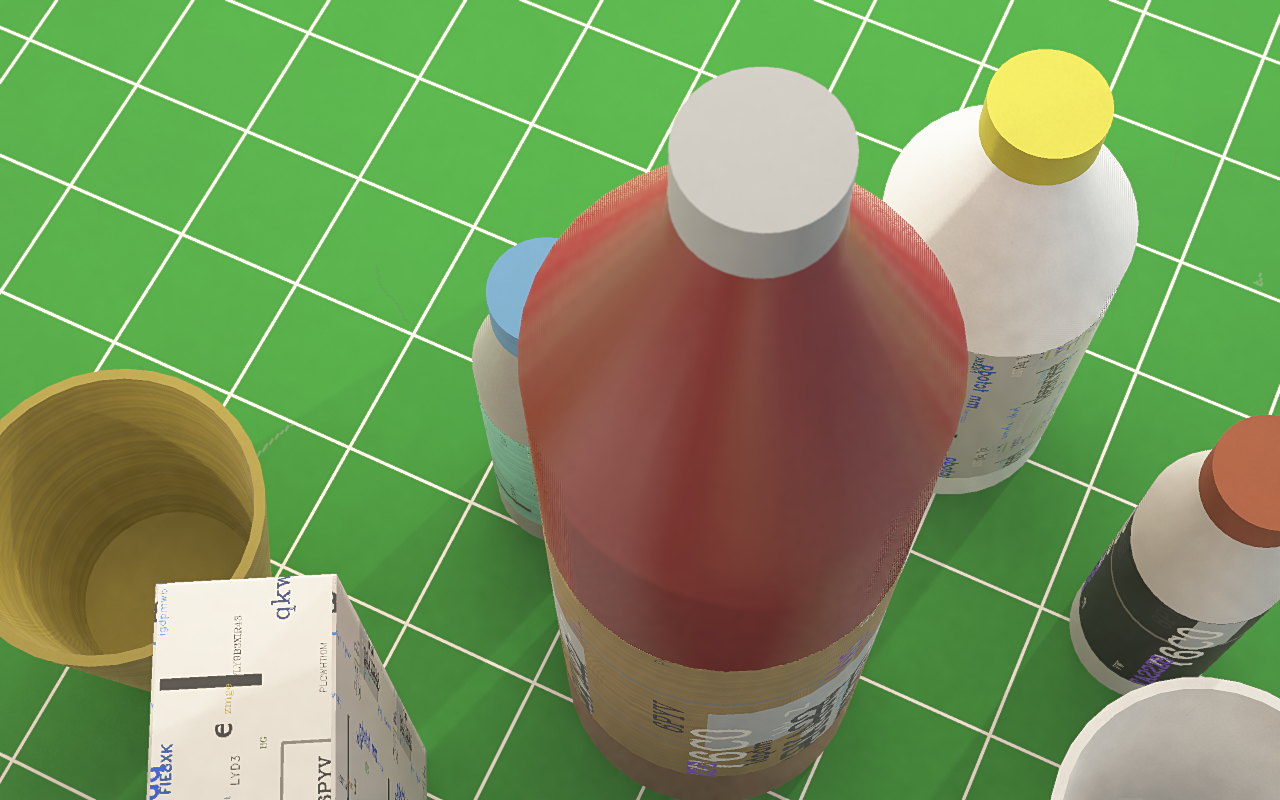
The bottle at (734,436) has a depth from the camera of 339 mm.
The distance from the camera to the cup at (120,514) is 596 mm.
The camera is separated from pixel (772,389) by 332 mm.
